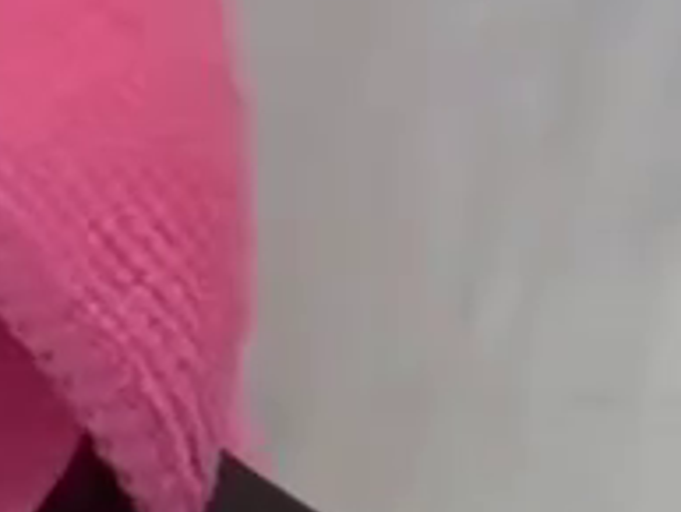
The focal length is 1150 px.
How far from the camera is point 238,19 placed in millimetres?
159

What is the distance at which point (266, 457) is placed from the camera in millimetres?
156

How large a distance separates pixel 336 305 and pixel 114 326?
69mm

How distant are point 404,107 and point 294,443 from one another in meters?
0.05

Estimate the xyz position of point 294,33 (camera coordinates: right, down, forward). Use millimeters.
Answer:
(-7, -31, 162)

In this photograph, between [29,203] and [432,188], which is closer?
[29,203]

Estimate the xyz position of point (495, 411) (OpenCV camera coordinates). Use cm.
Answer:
(2.1, 2.2, 17.1)

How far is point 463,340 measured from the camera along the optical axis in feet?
0.56

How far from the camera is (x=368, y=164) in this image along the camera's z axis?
0.543 feet

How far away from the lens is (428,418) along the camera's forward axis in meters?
0.17

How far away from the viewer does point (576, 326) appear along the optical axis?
17.8cm

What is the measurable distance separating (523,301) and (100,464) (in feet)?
0.30

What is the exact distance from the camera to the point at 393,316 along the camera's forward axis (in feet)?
0.54

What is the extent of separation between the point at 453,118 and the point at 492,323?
2.9 centimetres

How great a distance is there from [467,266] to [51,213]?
0.08 meters

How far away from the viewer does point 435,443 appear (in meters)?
0.17

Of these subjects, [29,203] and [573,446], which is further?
[573,446]

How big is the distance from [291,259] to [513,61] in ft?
0.15

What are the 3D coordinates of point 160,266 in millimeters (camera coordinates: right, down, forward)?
(-16, 1, 102)

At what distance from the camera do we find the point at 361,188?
0.541 feet
